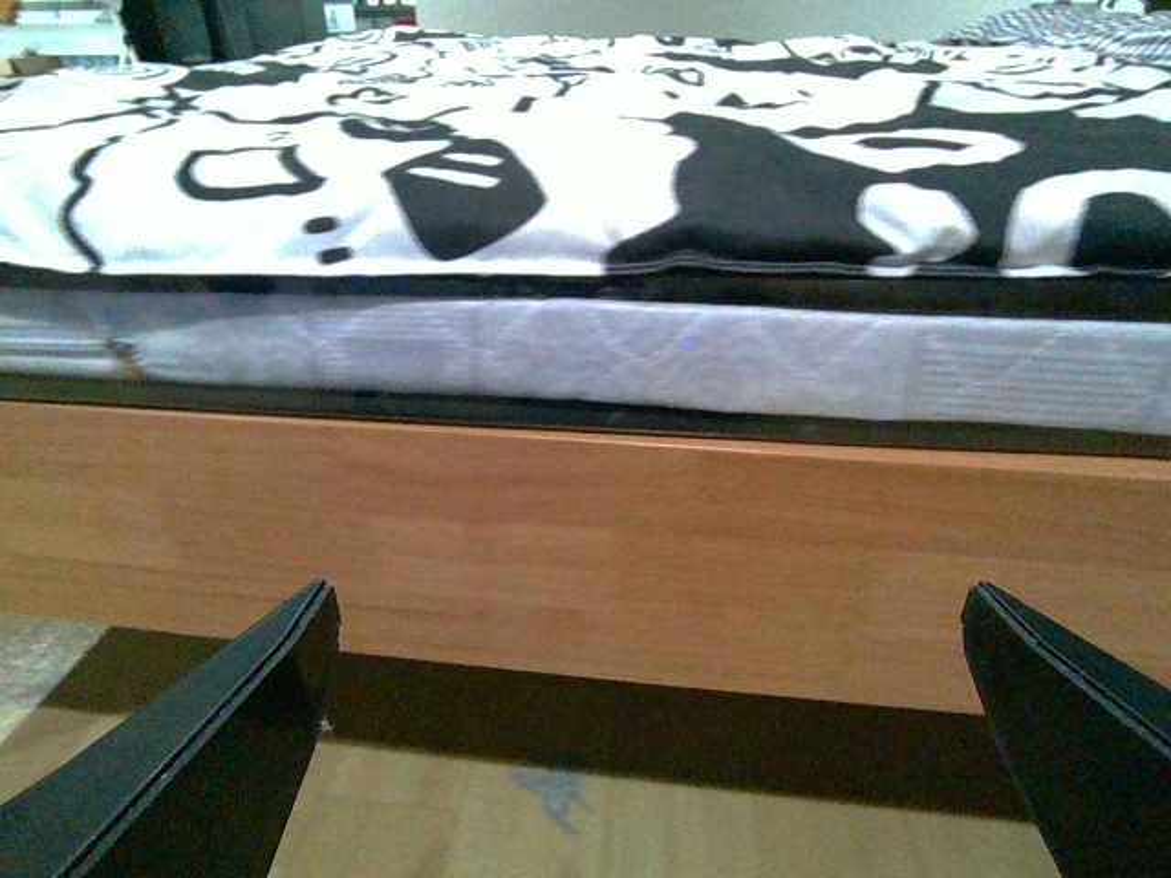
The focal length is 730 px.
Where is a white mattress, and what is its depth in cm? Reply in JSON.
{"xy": [709, 357], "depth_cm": 32.9}
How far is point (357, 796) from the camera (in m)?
0.633
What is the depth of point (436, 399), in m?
0.363
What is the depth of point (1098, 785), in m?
0.075
